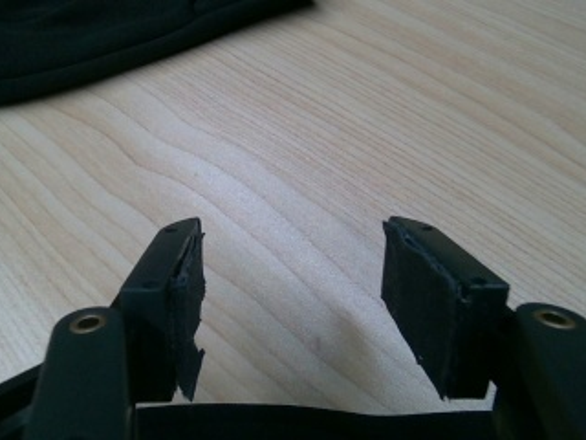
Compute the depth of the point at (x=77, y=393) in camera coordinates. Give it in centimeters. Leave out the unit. 4.7
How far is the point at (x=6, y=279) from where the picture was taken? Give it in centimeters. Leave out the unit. 12.5
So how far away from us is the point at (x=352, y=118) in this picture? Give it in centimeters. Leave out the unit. 17.1
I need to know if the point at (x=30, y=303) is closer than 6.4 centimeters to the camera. no
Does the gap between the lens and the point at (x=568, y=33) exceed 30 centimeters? no
